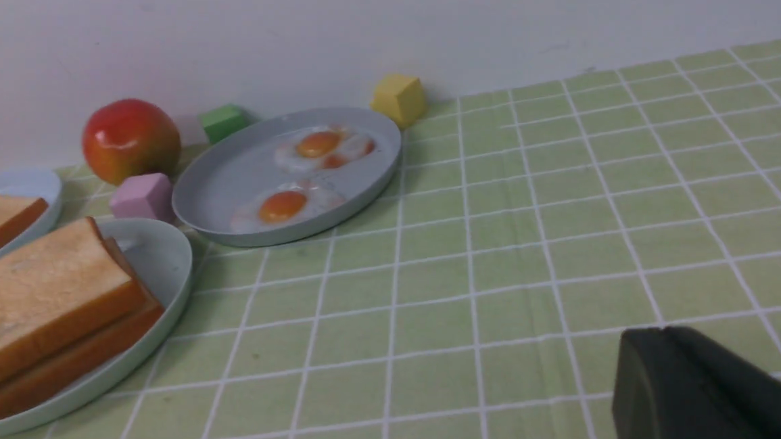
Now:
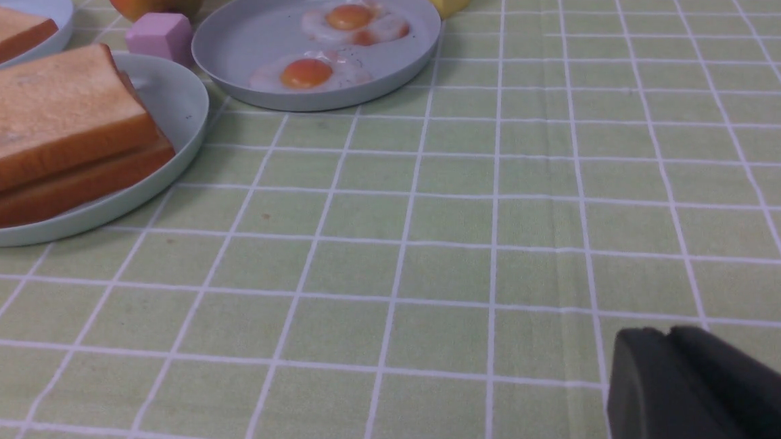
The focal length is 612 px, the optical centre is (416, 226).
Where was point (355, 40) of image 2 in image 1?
[325, 165]
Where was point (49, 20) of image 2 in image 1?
[39, 199]
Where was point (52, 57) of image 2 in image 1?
[42, 239]
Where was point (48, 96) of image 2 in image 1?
[40, 278]
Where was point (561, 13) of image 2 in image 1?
[512, 104]
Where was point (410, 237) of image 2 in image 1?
[396, 351]
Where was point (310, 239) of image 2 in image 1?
[300, 372]
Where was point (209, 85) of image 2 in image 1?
[191, 235]
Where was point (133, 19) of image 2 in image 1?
[116, 183]
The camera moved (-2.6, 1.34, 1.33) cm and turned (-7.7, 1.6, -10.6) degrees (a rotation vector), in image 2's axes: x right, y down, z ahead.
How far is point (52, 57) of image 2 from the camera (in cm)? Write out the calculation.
In image 1: (42, 239)
Lens distortion: small
With the camera's turn undone = (42, 239) rotated by (7.7, -1.6, 10.6) degrees = (25, 83)
Parallax in x = 25 - 52 = -27 px
Pixels from centre = 25 - 416 = -391 px
Depth = (focal length × move right - pixels from centre × move ahead) / parallax = (612 × (-2.6) - (-391) × 1.33) / (-27) = (-1591.2 - (-520.03)) / (-27) = -1071.17 / (-27) = 39.7 cm
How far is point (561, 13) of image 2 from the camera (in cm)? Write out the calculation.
In image 1: (512, 104)
Lens distortion: small
With the camera's turn undone = (512, 104) rotated by (7.7, -1.6, 10.6) degrees = (527, 36)
Parallax in x = 527 - 561 = -34 px
Pixels from centre = 527 - 416 = 111 px
Depth = (focal length × move right - pixels from centre × move ahead) / parallax = (612 × (-2.6) - 111 × 1.33) / (-34) = (-1591.2 - 147.63) / (-34) = -1738.83 / (-34) = 51.1 cm
